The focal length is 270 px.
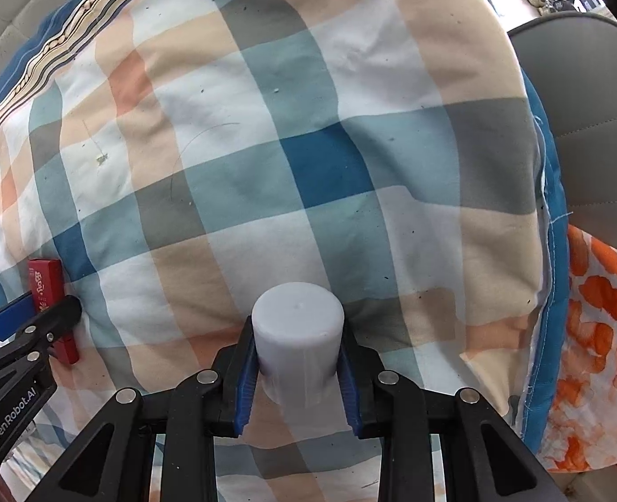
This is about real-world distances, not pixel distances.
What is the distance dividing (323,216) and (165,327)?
83 millimetres

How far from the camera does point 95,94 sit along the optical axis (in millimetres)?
89

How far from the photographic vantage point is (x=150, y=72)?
8.7cm

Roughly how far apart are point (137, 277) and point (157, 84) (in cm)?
8.5

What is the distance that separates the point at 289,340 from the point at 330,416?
0.230 feet

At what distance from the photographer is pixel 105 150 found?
9.4 cm

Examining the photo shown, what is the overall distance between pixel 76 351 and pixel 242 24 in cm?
19.6

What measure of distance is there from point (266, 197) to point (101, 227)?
7.9 centimetres

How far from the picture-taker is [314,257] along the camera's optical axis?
0.337 feet

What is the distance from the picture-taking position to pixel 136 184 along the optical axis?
0.315 feet

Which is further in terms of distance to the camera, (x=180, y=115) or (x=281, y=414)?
(x=281, y=414)

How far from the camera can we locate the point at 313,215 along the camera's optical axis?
9.9 centimetres

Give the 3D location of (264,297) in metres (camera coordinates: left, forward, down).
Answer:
(0.015, 0.093, 0.016)

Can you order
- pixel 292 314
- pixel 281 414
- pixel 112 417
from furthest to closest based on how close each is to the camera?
pixel 281 414, pixel 292 314, pixel 112 417

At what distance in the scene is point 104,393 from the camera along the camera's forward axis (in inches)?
4.52

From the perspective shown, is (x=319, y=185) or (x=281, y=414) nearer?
(x=319, y=185)

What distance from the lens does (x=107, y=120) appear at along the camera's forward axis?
9.3 centimetres

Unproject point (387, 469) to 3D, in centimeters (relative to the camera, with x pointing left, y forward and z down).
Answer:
(-1.8, 4.4, 4.8)

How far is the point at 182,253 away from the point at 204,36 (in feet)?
0.298

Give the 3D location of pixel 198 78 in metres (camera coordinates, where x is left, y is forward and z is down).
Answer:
(0.043, 0.089, -0.070)

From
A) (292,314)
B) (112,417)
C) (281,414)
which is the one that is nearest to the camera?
(112,417)

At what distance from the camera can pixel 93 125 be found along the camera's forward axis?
0.093 metres

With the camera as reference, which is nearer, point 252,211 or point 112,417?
point 112,417
